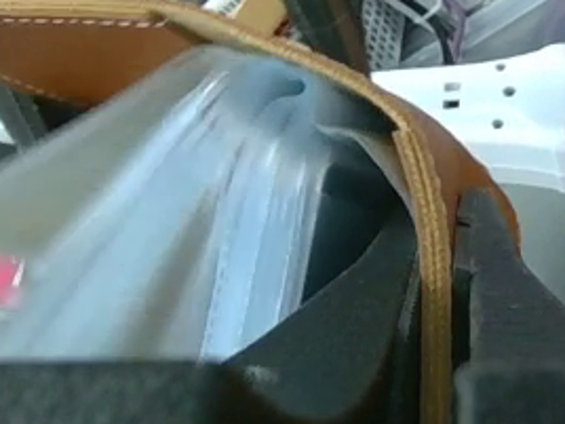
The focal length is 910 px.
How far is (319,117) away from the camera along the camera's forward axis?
124 mm

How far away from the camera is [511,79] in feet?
1.40

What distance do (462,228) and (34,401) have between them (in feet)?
0.30

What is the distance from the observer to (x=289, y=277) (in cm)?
12.1

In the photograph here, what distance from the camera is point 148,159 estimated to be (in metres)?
0.13

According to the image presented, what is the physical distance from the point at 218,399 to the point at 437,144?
0.09m

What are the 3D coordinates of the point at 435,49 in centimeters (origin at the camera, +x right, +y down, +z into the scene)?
(13.7, -14.6, 80.4)

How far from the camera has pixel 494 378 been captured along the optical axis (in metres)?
0.04

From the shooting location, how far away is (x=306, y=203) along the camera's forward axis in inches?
4.86

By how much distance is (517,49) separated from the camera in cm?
72.6

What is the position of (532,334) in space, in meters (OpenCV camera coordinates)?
(0.023, 0.012, 0.085)

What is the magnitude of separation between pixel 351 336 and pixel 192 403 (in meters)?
0.05

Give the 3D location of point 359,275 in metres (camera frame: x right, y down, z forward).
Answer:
(0.009, 0.007, 0.106)

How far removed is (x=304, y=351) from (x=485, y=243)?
38 mm

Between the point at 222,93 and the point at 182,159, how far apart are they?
0.034ft

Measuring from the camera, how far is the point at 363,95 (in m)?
0.12

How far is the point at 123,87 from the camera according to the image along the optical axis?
0.491 feet
